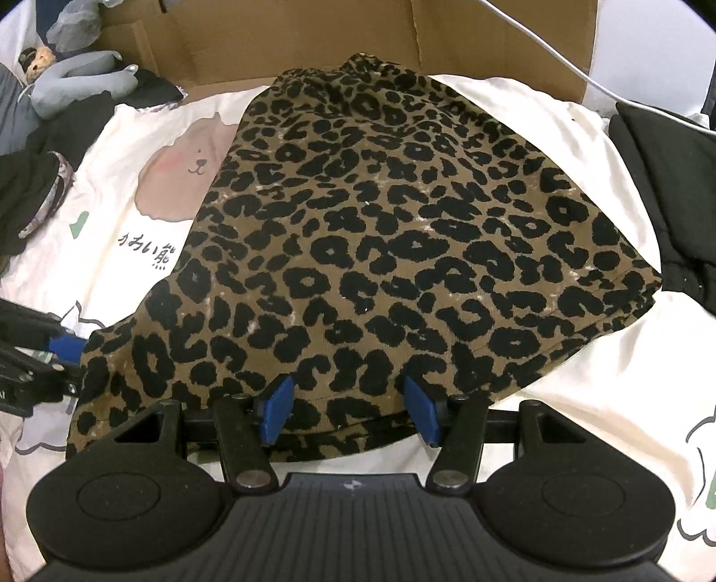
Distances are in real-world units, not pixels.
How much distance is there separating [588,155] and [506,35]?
0.721 feet

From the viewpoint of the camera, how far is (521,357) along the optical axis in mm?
155

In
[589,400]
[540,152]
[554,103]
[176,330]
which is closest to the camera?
[589,400]

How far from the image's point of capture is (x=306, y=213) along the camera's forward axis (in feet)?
0.763

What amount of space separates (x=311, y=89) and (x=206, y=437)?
1.151ft

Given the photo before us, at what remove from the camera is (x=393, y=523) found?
0.046m

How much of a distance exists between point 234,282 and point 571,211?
9.51 inches

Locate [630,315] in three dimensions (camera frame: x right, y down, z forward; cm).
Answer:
(17.4, 1.0, 15.3)

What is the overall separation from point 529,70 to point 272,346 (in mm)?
472

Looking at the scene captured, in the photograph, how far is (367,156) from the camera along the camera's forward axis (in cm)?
25.4

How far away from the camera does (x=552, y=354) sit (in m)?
0.152

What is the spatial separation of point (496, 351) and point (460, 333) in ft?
0.072

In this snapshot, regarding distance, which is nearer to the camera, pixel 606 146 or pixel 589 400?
pixel 589 400

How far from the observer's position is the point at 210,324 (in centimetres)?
18.9

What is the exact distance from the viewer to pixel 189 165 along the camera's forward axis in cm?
32.7

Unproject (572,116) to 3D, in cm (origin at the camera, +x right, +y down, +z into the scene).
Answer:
(26.0, -21.7, 28.2)

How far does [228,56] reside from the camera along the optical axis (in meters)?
0.499

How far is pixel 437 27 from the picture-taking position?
33.3cm

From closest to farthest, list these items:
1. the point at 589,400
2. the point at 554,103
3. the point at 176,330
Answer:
the point at 589,400
the point at 176,330
the point at 554,103

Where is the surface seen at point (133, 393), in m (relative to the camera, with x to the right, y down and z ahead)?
(-0.140, 0.059, 0.169)

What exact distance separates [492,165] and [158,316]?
0.902ft

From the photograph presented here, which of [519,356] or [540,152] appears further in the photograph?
[540,152]

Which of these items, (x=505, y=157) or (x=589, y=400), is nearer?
(x=589, y=400)
